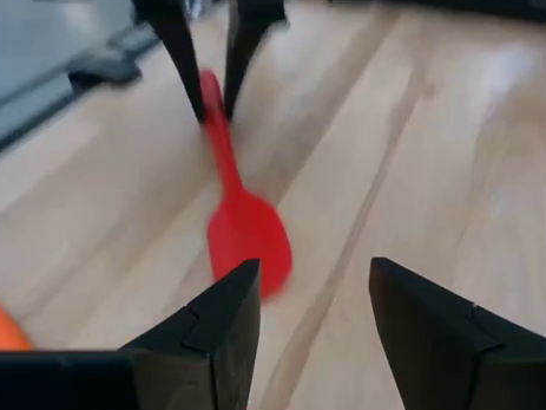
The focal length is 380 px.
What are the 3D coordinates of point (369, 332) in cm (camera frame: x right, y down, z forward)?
(4.1, 5.4, 15.9)

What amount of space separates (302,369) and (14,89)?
320 millimetres

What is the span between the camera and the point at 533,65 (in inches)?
12.00

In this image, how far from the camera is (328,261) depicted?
0.604 ft

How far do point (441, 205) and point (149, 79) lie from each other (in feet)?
0.790

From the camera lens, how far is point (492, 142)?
24.1cm

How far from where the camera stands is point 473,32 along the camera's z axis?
13.80 inches

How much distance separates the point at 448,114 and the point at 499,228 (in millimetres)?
103

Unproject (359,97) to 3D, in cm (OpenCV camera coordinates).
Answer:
(6.4, -7.9, 28.2)

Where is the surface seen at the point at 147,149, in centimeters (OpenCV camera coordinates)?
(-8.1, -3.6, 24.9)

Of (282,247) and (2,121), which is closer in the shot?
(282,247)

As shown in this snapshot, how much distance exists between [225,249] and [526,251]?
0.483 ft

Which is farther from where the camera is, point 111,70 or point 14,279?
point 111,70

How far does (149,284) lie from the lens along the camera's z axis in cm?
17.9

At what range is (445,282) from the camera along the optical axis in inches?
6.83

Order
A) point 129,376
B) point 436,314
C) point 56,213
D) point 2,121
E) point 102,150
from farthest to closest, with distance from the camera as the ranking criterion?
1. point 2,121
2. point 102,150
3. point 56,213
4. point 436,314
5. point 129,376

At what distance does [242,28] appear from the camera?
0.236m

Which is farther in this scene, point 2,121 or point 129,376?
point 2,121

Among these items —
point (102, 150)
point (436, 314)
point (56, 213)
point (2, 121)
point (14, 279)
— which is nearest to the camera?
point (436, 314)

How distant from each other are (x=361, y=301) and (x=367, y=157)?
100 millimetres

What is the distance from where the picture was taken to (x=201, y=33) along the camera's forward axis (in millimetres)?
368

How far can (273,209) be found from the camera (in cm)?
20.4

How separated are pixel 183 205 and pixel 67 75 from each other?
7.71 inches
